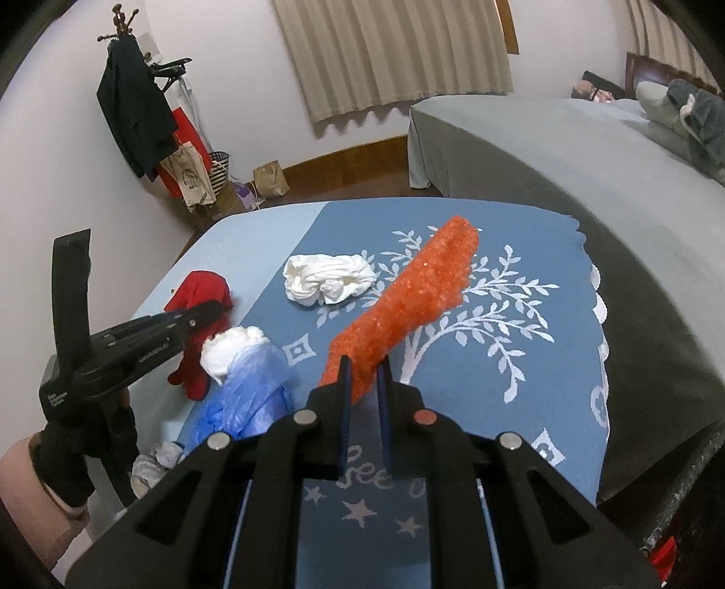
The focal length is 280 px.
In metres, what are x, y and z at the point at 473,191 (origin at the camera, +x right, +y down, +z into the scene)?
(0.389, -0.378, 0.893)

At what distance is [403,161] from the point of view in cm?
189.1

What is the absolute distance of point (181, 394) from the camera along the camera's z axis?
0.699ft

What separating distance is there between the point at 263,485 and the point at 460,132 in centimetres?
106.7

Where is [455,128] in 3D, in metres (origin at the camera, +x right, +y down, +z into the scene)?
(0.337, -0.626, 0.856)

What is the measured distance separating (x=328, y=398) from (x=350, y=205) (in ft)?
1.039

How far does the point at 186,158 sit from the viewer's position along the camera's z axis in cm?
103.6

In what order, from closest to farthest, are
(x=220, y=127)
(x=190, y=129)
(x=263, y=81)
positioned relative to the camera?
(x=190, y=129)
(x=263, y=81)
(x=220, y=127)

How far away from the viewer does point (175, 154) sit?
95.6 centimetres

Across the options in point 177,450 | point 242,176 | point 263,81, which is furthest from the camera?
point 242,176

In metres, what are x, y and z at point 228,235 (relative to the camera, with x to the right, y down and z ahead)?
(-0.228, -0.103, 0.416)

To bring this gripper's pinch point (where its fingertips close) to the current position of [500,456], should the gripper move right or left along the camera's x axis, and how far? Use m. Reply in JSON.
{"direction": "right", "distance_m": 0.035}

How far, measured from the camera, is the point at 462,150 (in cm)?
86.7

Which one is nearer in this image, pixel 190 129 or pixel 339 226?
pixel 339 226

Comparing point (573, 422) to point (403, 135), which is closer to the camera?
point (573, 422)

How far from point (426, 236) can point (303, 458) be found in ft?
0.825

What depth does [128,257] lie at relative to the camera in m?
0.963

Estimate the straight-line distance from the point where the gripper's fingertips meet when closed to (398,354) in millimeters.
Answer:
68

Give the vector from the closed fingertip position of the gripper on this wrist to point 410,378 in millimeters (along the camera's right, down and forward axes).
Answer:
(29, 18, 51)

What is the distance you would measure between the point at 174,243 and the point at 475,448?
1.741 metres

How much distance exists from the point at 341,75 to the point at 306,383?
1.952 metres

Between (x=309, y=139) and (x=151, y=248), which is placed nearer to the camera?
(x=151, y=248)

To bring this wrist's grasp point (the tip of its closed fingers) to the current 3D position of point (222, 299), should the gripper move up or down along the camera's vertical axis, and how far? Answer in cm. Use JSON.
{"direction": "up", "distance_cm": 3.5}

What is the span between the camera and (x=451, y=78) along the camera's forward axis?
1.436 meters

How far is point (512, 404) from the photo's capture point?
0.147 m

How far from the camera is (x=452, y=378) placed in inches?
6.75

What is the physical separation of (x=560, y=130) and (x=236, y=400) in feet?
3.435
